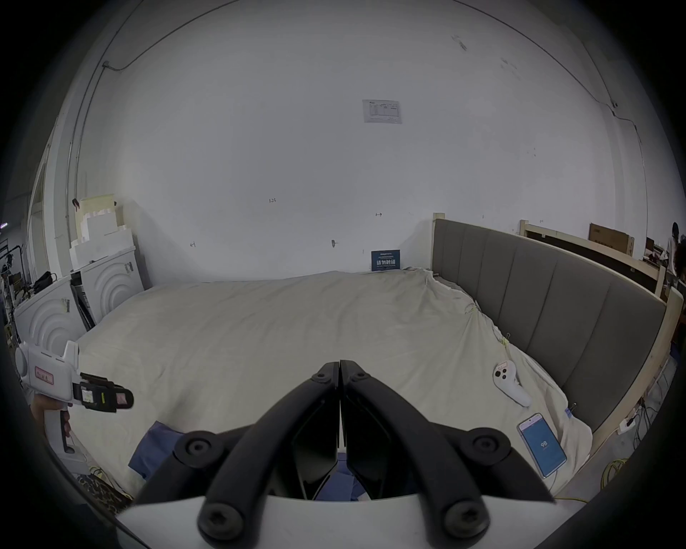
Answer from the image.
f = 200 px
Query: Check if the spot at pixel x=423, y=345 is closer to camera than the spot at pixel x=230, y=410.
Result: No
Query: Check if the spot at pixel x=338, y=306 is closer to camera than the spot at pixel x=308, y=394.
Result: No
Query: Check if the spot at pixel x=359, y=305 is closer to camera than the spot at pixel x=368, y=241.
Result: Yes
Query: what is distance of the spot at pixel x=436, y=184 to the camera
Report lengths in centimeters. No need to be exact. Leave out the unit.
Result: 107
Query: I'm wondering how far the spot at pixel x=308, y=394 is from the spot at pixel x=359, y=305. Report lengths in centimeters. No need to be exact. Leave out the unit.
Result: 71
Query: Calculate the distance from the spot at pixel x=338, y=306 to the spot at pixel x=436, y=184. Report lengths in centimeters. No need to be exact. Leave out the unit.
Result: 93
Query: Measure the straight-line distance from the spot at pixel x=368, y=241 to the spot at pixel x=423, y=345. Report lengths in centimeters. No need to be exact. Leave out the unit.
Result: 77
